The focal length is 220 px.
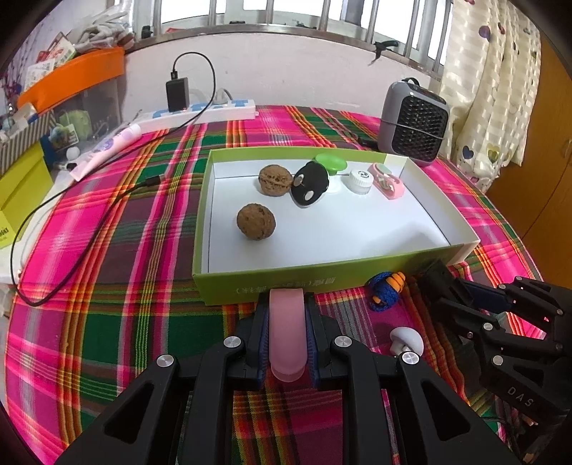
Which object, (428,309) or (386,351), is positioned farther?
(428,309)

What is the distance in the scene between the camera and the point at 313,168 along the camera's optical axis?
0.195 m

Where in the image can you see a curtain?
(493, 82)

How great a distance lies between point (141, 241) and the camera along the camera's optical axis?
0.158 meters

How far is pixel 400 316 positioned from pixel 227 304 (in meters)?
0.120

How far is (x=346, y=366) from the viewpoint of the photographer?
0.225ft

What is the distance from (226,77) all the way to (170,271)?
0.513m

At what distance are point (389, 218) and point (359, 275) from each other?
103 mm

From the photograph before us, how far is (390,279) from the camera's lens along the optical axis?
0.134 m

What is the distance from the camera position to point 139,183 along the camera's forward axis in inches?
8.28

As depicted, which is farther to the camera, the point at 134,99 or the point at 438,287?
the point at 134,99

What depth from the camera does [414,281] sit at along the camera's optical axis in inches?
6.15

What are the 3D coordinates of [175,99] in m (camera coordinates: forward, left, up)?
(0.312, 0.208, 0.269)

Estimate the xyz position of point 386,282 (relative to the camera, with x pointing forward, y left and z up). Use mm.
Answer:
(134, -67, -26)

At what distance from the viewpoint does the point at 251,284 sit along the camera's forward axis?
118 mm

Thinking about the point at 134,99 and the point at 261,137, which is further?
the point at 134,99

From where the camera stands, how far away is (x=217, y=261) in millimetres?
152

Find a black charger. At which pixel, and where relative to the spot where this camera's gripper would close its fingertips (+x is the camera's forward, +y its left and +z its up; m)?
[177, 94], offset (0.174, 0.202, 0.310)

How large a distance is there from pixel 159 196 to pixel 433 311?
266 mm
